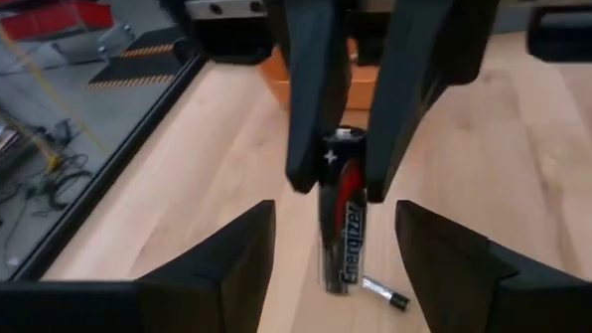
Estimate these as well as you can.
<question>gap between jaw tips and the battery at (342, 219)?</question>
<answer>0.015 m</answer>
